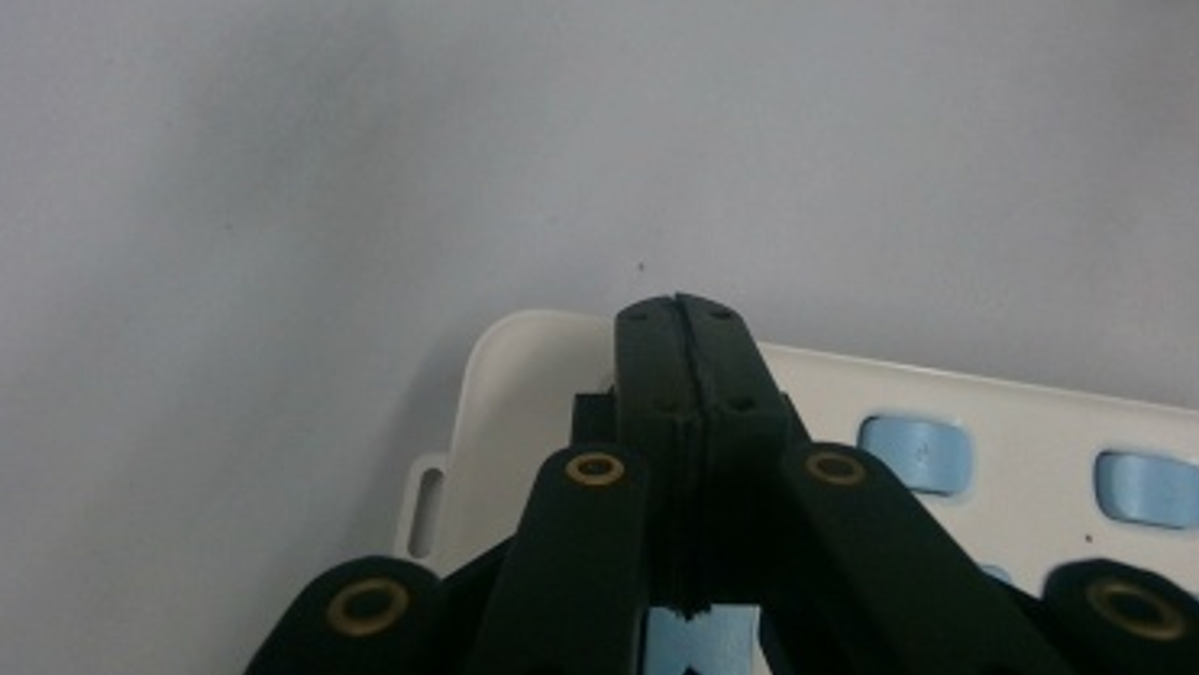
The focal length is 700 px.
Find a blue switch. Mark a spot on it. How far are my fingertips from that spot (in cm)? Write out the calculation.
Where the fingertips would meet: pixel (667, 357), depth ≈ 11.4 cm
Blue switch: pixel (1152, 486), depth ≈ 11.8 cm
Forward = object depth − fingertip depth = 11.8 − 11.4 = 0.4 cm
Right of the fingertips ≈ 8.3 cm
Down from the fingertips ≈ 2.2 cm
Total distance = √(forward² + right² + down²) = √(0.4² + 8.3² + 2.2²) = 8.6 cm
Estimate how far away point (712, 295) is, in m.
0.152
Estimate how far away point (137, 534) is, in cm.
12.7
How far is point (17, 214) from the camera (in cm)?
14.1
